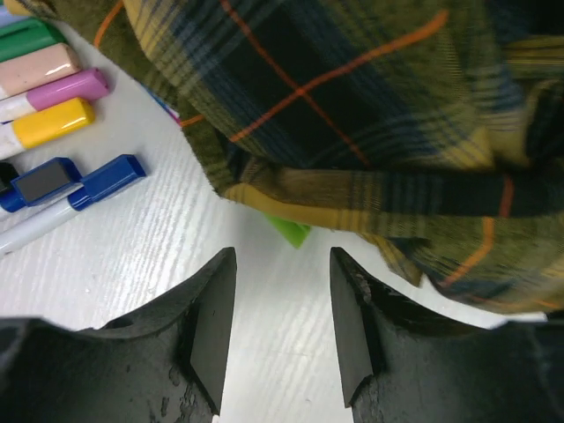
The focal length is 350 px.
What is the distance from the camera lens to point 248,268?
172mm

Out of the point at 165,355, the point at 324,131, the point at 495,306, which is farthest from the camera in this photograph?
the point at 495,306

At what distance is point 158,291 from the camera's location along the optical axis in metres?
0.169

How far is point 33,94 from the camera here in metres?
0.143

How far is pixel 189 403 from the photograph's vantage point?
0.077 metres

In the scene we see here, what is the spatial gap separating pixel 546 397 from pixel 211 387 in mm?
87

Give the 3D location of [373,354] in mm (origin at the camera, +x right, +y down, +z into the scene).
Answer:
(19, 31, 75)

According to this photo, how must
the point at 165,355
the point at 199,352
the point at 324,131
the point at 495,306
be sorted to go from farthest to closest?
the point at 495,306 > the point at 324,131 > the point at 199,352 > the point at 165,355

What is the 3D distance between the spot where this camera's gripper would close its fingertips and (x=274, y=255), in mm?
23

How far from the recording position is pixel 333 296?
0.433 feet

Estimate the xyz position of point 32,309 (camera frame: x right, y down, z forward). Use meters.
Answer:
(-0.124, 0.048, 0.165)

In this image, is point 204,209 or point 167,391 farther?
point 204,209

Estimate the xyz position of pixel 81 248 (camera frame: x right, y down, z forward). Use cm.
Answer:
(-9.8, 1.8, 16.3)

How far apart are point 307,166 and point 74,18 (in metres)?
0.105

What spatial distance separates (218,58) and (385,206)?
0.068m

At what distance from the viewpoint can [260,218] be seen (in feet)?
0.554

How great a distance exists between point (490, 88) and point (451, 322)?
0.197 ft

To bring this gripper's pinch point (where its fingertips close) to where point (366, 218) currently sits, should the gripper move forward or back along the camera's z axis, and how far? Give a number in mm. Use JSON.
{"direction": "back", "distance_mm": 38}

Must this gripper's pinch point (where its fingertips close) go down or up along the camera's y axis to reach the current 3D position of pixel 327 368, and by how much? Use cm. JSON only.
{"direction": "down", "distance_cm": 6.5}

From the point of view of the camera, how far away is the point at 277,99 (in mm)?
105

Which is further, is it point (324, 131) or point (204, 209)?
point (204, 209)

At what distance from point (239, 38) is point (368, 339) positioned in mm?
84

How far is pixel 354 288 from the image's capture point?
0.321ft

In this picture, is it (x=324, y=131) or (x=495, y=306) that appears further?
(x=495, y=306)

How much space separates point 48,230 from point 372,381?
6.17 inches

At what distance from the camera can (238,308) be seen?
0.571ft

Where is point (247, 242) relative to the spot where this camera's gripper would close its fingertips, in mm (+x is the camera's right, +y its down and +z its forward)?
(-17, -3, 21)
